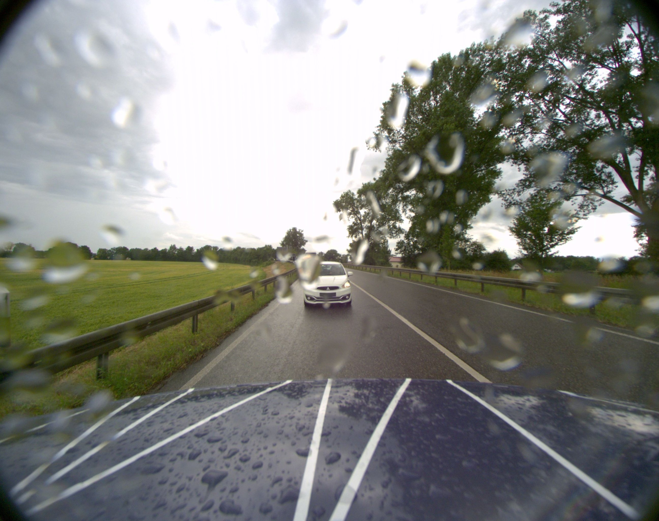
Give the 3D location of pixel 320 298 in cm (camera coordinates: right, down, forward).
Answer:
(-33, 109, 718)

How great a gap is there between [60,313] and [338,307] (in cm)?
1485

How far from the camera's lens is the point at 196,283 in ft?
97.8

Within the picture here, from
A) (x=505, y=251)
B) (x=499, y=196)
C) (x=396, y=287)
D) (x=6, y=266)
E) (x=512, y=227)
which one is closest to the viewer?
(x=396, y=287)

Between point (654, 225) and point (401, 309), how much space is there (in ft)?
104

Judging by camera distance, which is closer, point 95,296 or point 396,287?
point 396,287

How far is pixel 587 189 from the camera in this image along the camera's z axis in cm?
2540

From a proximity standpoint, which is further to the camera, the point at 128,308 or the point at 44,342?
the point at 128,308

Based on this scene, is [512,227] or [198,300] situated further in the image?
[512,227]

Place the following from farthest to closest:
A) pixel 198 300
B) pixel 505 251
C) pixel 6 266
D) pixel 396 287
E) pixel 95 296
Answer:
pixel 6 266 → pixel 505 251 → pixel 95 296 → pixel 198 300 → pixel 396 287

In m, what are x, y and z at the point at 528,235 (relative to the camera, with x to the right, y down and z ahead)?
(14.20, -1.95, 16.60)

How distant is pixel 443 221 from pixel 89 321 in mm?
36318

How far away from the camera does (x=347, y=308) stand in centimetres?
783

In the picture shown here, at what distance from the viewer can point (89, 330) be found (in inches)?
359

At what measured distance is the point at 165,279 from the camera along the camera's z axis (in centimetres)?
3299

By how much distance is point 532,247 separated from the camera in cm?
1578

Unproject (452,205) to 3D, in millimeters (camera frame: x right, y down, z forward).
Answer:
(15607, -7380, 29638)

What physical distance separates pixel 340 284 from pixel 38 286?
114 feet

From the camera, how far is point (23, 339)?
310 inches

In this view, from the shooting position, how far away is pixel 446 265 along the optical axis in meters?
31.0

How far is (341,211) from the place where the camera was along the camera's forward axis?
62.7m

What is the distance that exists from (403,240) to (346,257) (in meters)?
18.0

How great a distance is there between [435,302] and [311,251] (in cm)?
4334
